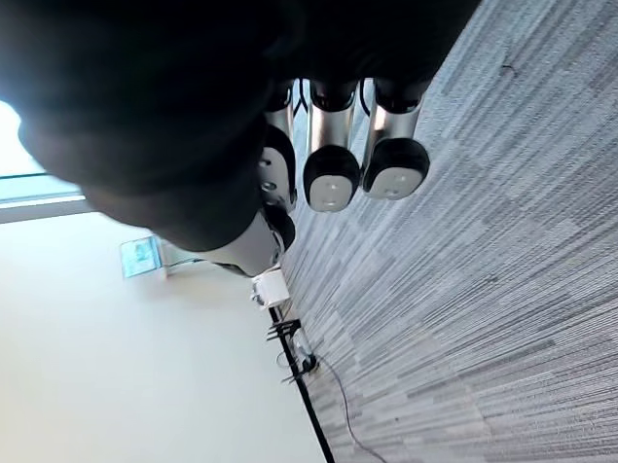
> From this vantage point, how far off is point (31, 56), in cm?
4.2 cm
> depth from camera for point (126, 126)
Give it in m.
0.054 m
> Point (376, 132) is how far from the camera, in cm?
13.4 cm
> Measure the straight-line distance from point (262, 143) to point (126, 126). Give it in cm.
3.4 cm
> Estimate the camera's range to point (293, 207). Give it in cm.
15.8 cm
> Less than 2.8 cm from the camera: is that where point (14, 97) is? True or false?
False
